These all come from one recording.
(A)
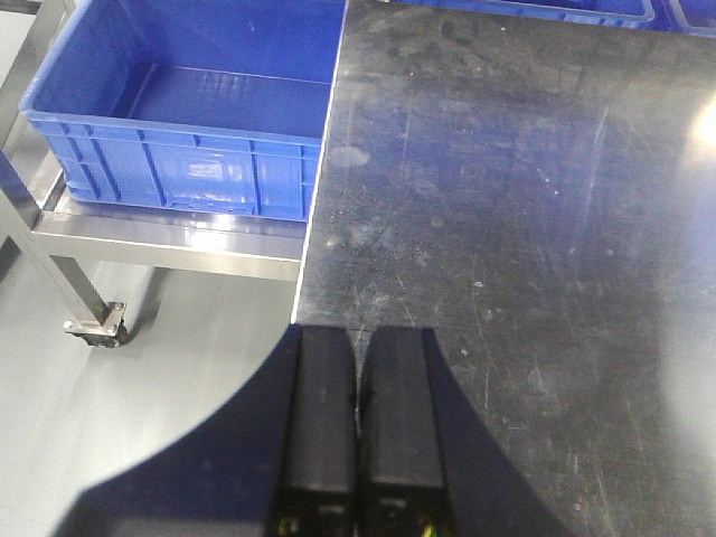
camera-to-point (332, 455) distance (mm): 82
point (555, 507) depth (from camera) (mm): 231
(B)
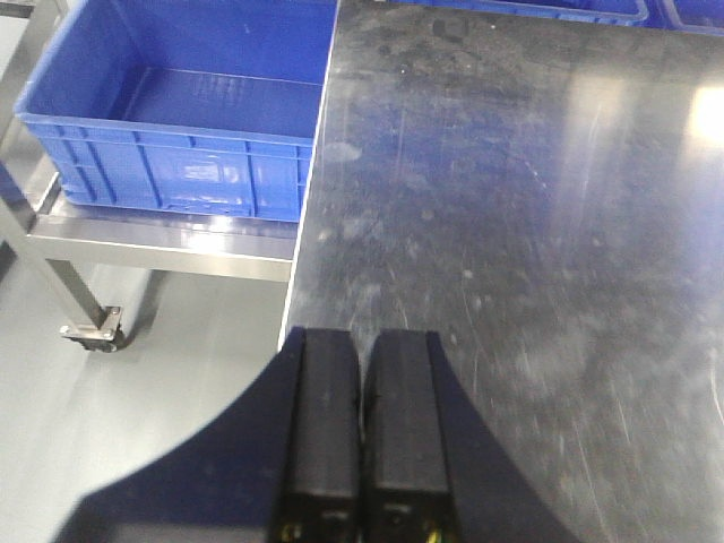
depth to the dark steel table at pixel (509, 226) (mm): 319
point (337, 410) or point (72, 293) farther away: point (72, 293)
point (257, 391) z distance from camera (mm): 93
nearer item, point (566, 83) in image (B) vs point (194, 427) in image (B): point (566, 83) in image (B)
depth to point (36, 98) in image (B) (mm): 716
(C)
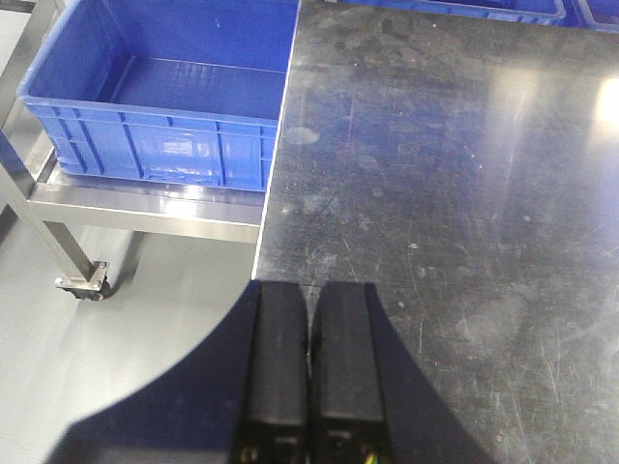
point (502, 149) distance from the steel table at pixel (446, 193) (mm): 62
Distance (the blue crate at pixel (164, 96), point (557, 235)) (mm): 792
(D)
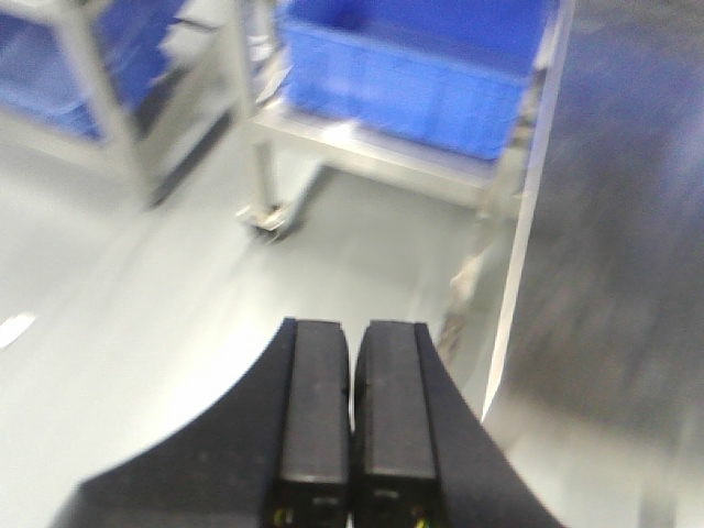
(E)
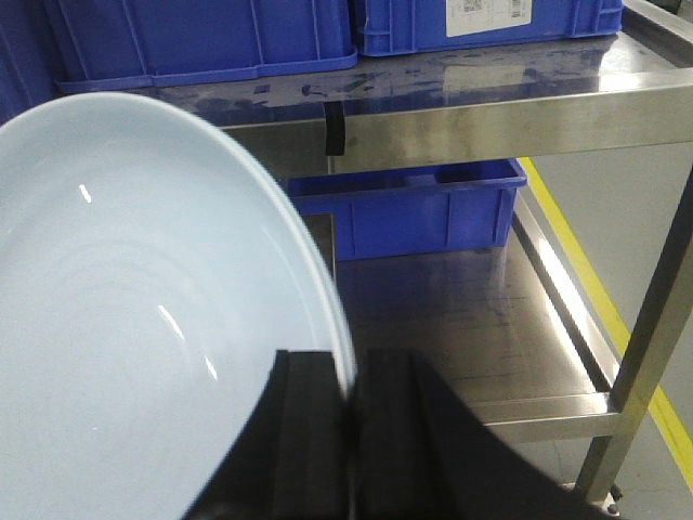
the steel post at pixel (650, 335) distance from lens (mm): 700
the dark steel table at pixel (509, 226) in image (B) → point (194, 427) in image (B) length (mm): 894
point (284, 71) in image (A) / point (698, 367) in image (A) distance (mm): 834
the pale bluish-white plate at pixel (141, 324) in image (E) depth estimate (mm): 162
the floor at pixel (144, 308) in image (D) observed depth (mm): 1141
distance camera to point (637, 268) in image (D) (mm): 331
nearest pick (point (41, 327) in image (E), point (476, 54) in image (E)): point (41, 327) in image (E)
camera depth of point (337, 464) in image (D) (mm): 80
